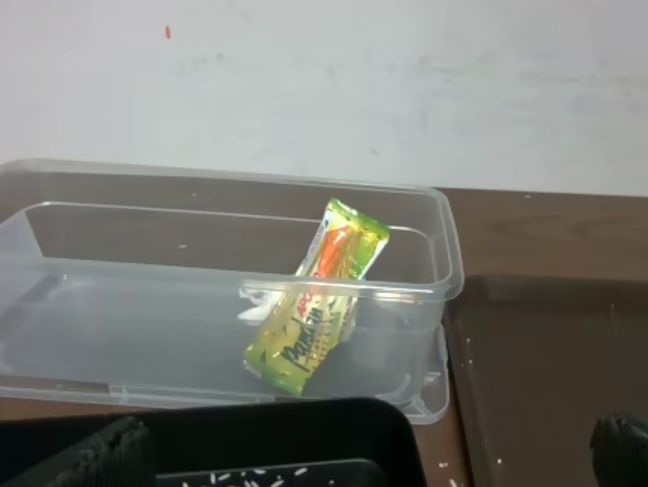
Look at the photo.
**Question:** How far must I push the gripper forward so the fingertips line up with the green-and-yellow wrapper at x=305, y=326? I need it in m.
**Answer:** approximately 0.162 m

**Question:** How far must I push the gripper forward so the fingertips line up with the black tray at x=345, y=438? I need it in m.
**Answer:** approximately 0.132 m

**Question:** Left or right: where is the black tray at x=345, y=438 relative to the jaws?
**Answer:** left

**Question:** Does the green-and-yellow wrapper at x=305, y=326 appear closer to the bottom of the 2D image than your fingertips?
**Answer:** no

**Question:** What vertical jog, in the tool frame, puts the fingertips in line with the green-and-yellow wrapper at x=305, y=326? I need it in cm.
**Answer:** down 7.7 cm

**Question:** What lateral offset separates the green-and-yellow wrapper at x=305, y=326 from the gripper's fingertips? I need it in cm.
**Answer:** left 3.7 cm

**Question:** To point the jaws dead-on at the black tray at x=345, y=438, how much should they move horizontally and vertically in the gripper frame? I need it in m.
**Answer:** left 0.014 m, down 0.132 m

